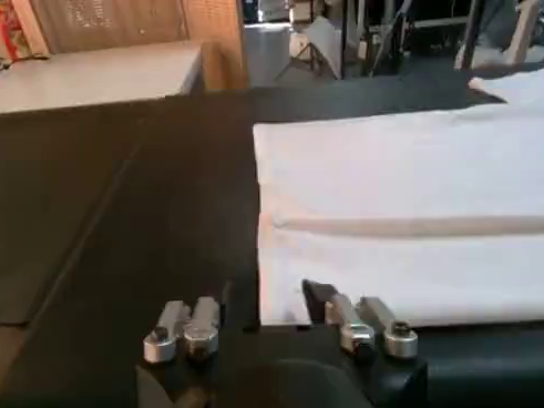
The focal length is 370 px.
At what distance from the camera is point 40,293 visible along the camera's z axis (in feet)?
1.02

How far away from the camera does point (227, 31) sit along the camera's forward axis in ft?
3.64

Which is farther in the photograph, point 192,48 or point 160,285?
point 192,48

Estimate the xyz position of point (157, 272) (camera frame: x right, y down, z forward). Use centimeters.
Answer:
(-10.2, 6.1, 32.0)

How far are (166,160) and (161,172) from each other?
0.111 ft

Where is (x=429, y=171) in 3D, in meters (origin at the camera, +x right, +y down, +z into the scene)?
(0.170, -0.035, 0.406)

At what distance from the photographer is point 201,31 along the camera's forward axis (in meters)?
1.23

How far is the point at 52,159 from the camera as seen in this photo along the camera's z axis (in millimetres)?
530

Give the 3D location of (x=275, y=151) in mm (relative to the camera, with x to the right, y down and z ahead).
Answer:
(4, -69, 481)

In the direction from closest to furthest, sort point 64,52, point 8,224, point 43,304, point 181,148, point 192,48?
point 43,304, point 8,224, point 181,148, point 192,48, point 64,52

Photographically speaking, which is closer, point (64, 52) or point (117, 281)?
point (117, 281)

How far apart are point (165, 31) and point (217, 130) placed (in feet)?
3.16

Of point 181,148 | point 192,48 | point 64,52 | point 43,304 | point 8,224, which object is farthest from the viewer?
point 64,52

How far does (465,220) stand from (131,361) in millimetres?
298

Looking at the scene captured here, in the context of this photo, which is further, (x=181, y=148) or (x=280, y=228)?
(x=181, y=148)

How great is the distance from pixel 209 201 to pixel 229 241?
76 mm

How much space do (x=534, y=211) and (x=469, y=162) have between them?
0.10 metres

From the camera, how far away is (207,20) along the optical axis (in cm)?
117.0

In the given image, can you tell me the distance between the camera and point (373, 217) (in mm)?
342

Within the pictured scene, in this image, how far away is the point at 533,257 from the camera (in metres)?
0.29

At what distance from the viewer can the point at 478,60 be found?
8.862 feet

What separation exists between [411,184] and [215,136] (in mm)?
288

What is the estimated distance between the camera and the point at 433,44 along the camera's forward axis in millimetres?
3863
